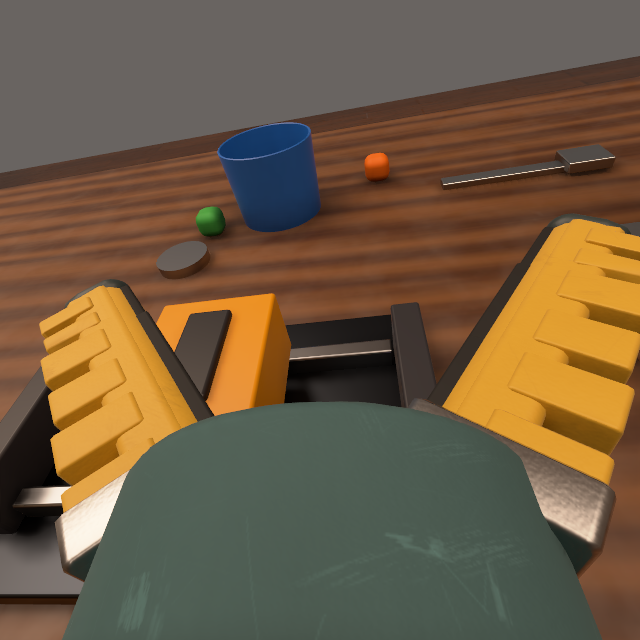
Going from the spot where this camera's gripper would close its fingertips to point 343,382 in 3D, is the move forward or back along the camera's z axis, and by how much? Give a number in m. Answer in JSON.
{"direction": "forward", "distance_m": 0.140}

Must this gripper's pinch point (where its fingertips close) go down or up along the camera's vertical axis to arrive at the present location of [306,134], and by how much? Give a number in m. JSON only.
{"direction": "up", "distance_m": 0.200}

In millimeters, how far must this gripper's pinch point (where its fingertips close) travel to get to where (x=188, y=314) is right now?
136

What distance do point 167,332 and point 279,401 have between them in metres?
0.073

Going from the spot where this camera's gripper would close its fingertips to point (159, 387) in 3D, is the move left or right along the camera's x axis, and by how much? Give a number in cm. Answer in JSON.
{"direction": "left", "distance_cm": 3.5}

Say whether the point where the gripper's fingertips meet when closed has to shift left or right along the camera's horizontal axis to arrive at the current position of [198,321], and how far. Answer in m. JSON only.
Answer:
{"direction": "left", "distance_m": 0.069}

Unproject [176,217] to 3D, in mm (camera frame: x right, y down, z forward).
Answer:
(-192, -137, 526)

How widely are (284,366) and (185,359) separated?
0.060m

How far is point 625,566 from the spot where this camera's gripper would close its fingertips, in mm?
186

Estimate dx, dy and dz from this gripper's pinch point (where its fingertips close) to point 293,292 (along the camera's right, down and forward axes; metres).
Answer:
(-0.027, -0.017, 0.243)

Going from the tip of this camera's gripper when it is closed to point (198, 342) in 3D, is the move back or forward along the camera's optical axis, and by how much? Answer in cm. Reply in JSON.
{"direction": "forward", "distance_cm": 8.5}

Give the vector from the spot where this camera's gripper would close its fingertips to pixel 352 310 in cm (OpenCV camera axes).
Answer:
(2.4, 0.1, 21.1)

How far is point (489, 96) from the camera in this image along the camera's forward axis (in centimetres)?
314.1

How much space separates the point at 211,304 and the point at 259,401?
0.077 meters

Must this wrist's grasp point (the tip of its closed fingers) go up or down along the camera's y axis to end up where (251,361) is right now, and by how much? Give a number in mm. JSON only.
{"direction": "down", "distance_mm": 29}

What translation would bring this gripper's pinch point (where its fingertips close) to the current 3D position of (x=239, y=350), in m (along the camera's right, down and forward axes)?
(-0.044, 0.024, 0.081)

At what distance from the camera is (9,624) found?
201 millimetres

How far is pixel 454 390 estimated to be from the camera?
68 millimetres

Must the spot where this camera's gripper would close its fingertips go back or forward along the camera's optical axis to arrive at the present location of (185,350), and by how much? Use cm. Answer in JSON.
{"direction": "forward", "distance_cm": 8.2}

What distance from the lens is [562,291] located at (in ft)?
0.252
